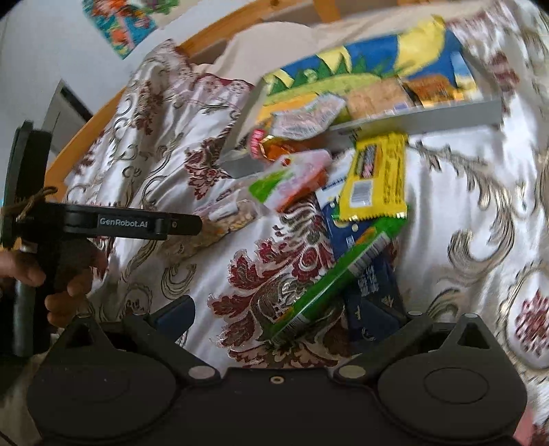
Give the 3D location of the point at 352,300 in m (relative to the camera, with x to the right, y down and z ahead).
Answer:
(0.054, 0.046, 0.177)

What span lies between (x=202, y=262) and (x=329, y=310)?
0.478 ft

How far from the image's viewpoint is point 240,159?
31.6 centimetres

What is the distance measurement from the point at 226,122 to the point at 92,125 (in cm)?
39.8

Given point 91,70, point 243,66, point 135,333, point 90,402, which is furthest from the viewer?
point 91,70

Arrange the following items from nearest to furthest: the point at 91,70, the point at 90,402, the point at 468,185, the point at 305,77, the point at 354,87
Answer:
the point at 90,402, the point at 468,185, the point at 354,87, the point at 305,77, the point at 91,70

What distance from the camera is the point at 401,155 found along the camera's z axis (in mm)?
197

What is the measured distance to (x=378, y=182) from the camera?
0.617ft

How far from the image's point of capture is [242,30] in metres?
0.507

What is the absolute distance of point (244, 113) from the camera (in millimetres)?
396

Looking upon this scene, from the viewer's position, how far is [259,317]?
0.201m

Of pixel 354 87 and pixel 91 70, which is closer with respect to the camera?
pixel 354 87

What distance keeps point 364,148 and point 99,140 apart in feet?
1.952

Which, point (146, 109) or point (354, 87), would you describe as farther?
point (146, 109)

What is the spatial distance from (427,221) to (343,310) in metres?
0.094

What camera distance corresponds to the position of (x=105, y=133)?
489mm

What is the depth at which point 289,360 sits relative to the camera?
17.1 centimetres

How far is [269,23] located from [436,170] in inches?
21.30

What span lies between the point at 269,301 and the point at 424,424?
0.177 meters

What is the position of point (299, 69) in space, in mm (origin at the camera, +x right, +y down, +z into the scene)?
(41, -311, 404)

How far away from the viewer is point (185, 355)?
61 millimetres

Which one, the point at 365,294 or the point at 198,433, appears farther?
the point at 365,294

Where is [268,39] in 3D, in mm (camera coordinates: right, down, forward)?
(-20, -444, 455)
